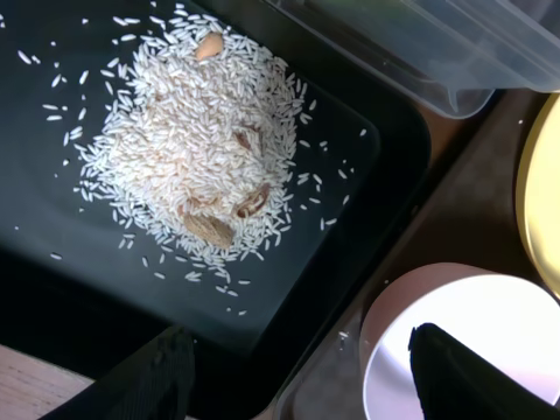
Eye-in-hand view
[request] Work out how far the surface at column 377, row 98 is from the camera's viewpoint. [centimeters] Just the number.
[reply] 18.0
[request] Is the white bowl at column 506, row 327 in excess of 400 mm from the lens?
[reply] No
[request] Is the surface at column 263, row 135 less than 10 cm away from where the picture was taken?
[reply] No
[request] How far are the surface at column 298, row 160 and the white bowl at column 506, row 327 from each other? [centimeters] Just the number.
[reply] 15.9
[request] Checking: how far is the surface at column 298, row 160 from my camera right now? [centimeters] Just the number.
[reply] 20.5
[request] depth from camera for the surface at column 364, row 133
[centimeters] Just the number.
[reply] 20.5
